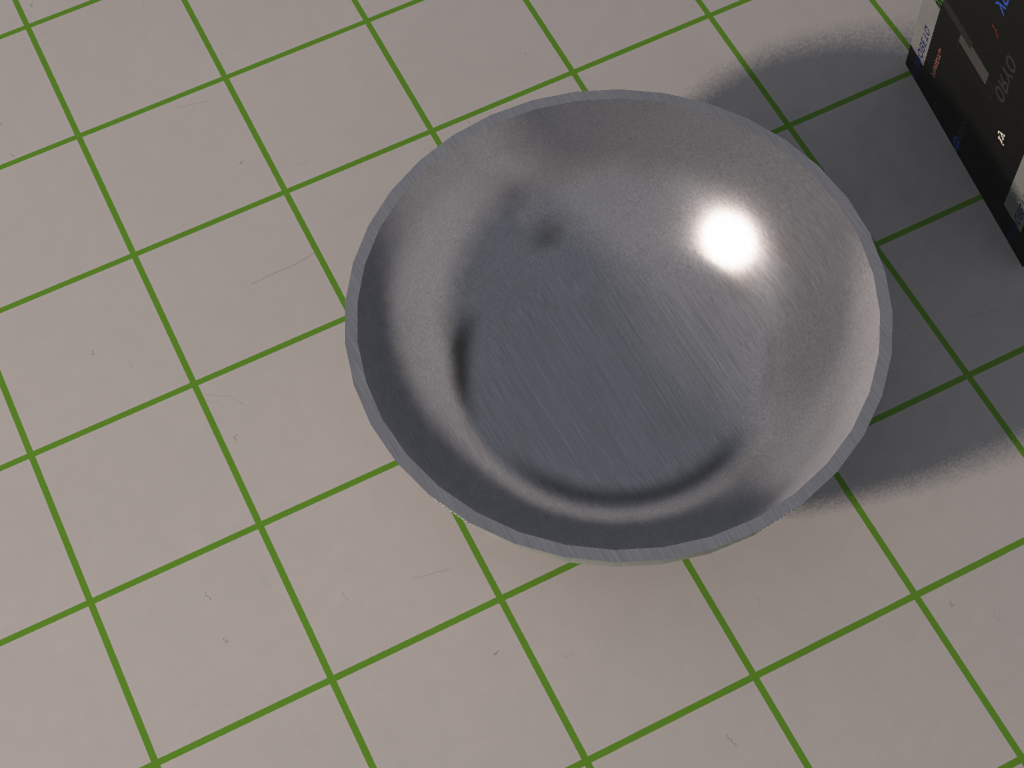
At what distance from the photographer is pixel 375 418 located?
0.399 m

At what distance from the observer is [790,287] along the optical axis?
442 mm

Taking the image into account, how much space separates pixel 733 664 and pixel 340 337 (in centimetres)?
13.6

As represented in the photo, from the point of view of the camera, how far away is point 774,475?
417 millimetres

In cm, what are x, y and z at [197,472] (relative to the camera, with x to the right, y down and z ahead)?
(-8.1, 2.3, 44.1)

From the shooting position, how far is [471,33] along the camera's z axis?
0.507 metres

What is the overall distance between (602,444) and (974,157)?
0.135 metres

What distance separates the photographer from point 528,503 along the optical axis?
0.424 meters

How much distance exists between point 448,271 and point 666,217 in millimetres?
61

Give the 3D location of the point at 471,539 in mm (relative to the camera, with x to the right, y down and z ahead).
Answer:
(-10, 39, 430)

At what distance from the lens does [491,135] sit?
44.0cm

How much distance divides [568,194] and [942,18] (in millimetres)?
113

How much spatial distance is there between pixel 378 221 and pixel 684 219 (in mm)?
85

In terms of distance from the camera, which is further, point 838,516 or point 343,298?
point 343,298

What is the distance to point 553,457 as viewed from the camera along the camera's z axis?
1.431 ft

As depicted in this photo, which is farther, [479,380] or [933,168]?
[933,168]

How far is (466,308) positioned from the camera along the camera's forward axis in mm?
450

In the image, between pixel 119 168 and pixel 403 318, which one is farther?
pixel 119 168

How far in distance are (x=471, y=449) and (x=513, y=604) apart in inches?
1.60

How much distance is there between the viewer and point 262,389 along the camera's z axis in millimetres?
452

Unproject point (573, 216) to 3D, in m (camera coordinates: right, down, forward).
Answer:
(0.017, -0.045, 0.459)
